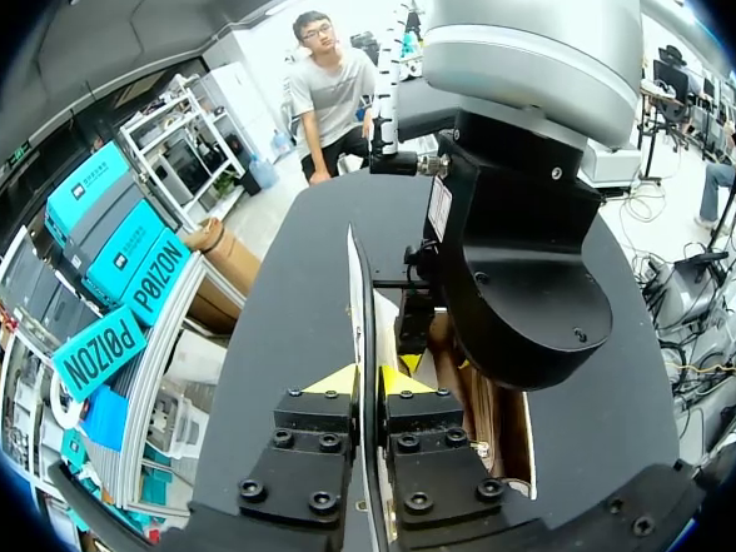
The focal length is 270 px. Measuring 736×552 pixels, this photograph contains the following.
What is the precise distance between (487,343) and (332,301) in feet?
1.179

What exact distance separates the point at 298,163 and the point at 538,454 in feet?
13.082

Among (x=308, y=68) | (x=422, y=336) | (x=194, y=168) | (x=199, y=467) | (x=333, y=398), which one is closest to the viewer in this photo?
(x=333, y=398)

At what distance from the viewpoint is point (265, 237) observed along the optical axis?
7.992 feet

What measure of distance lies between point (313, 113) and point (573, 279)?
144.7 cm

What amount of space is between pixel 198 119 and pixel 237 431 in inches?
158.34

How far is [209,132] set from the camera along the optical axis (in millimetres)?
2812

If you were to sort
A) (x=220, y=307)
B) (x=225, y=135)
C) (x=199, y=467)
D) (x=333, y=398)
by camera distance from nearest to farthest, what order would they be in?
1. (x=333, y=398)
2. (x=199, y=467)
3. (x=220, y=307)
4. (x=225, y=135)

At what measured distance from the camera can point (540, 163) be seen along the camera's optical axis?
0.277ft

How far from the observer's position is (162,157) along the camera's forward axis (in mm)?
2003

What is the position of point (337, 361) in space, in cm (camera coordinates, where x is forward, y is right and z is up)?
(35.5, -4.3, -11.9)

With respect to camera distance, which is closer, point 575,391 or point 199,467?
point 575,391

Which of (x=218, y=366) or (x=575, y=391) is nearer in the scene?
(x=575, y=391)

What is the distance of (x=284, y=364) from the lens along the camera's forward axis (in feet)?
1.257

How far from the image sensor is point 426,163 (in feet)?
0.352

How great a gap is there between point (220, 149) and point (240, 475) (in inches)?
152.26

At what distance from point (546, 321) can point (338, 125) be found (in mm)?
1533

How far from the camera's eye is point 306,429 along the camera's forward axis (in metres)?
0.071

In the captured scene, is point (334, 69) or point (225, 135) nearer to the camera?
point (334, 69)

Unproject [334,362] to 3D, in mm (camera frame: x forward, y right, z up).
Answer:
(356, -46, -121)

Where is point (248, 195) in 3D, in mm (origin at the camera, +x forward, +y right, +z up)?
(3478, -1749, 1168)

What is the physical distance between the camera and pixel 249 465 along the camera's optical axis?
283 mm

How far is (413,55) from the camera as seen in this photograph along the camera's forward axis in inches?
126.15
